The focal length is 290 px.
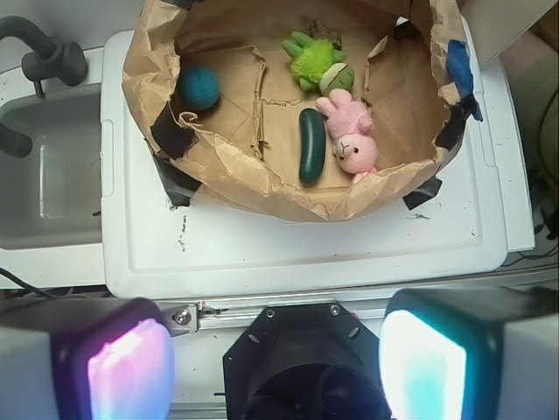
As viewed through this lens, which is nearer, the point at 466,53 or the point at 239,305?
the point at 466,53

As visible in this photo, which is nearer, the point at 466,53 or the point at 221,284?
the point at 466,53

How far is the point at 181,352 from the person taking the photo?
294mm

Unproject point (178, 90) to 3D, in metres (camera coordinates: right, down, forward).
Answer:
(-0.085, -0.120, 0.275)

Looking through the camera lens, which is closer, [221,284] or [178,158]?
[178,158]

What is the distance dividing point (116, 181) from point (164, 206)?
0.06 m

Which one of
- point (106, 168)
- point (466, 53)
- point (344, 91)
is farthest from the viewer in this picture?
point (106, 168)

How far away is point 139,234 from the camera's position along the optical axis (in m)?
0.30

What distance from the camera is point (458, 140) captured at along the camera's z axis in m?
0.17

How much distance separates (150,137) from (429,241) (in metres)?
0.27

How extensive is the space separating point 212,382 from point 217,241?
0.477ft

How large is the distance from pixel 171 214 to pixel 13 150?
162mm

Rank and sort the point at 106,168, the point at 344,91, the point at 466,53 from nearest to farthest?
1. the point at 466,53
2. the point at 344,91
3. the point at 106,168

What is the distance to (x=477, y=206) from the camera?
0.29 meters

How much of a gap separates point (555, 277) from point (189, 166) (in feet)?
1.31

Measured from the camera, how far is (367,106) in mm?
288

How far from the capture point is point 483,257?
0.28 metres

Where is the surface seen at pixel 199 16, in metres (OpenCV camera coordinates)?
(-0.064, -0.193, 0.270)

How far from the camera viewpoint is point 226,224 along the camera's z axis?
0.973 ft

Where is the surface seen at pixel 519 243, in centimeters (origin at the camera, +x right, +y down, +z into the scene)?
(26.6, 3.1, 28.2)

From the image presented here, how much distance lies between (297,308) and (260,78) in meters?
0.23

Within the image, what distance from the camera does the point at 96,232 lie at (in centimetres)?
32.8

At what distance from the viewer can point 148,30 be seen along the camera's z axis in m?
0.20
